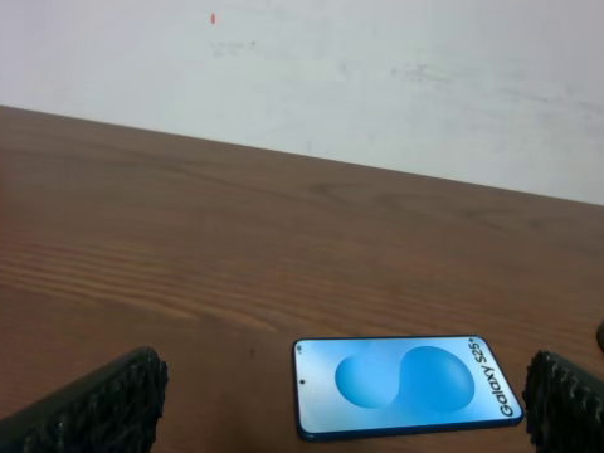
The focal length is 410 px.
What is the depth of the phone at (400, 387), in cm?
30.0
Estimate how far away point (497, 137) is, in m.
0.586
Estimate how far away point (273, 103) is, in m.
0.573
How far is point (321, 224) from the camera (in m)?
0.457
